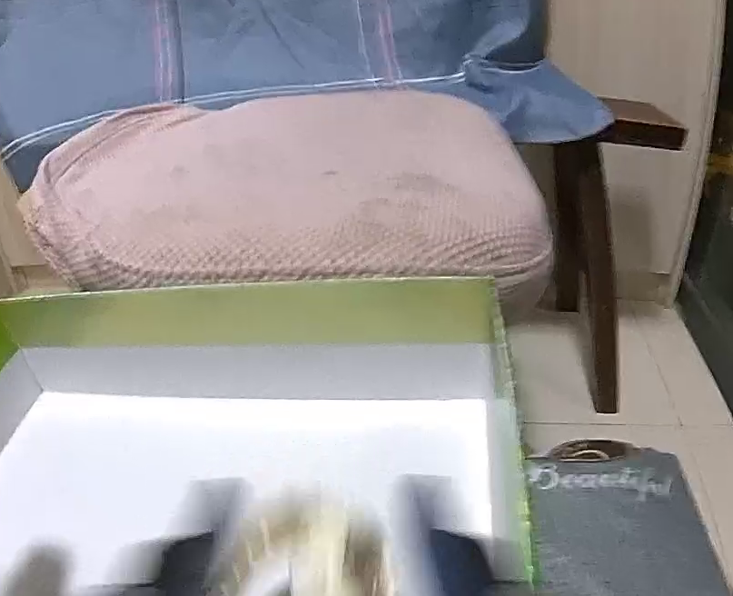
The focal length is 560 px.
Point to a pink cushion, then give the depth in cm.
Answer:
(291, 199), 32.7 cm

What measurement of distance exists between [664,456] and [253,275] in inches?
9.33

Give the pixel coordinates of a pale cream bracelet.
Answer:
(309, 581)

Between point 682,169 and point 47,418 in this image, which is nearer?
point 47,418

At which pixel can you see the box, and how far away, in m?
(245,303), 0.257 m

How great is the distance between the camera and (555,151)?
0.822m

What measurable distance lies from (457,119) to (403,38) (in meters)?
0.401

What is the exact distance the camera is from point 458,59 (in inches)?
31.59

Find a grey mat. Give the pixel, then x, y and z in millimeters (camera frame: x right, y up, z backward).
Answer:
(618,544), at (105, -98, -196)

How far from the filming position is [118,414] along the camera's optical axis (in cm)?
28.3

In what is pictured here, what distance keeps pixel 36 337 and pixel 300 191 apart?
7.11 inches

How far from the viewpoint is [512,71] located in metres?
0.785

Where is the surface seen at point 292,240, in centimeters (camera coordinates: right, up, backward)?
(-3.8, 3.0, -28.8)

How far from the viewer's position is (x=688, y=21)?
76.3 cm

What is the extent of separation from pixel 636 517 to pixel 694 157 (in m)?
0.929

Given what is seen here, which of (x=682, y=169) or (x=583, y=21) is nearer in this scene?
(x=583, y=21)

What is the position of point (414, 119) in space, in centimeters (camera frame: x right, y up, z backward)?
(4.3, 15.7, -47.2)

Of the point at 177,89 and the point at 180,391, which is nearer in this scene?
the point at 180,391

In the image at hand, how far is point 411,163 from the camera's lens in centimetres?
37.1

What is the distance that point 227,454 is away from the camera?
10.12 inches

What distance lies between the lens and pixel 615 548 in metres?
0.194
